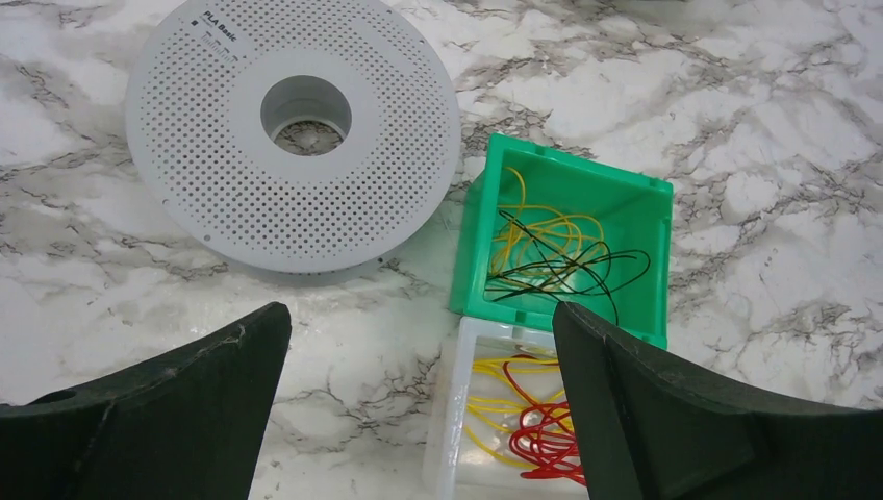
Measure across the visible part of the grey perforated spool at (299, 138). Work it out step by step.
True size ≈ 19.4 cm
Edge pixels: (128, 138), (459, 138)
Size in pixels = 459 − 128 = 331 px
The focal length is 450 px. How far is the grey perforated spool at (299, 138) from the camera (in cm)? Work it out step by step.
Depth = focal length × true size ÷ size in pixels = 450 × 19.4 ÷ 331 = 26.4 cm
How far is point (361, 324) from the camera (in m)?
0.328
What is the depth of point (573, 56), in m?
0.423
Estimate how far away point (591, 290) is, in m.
0.375
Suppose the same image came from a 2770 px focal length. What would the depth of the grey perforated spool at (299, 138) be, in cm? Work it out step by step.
Depth = focal length × true size ÷ size in pixels = 2770 × 19.4 ÷ 331 = 162.4 cm
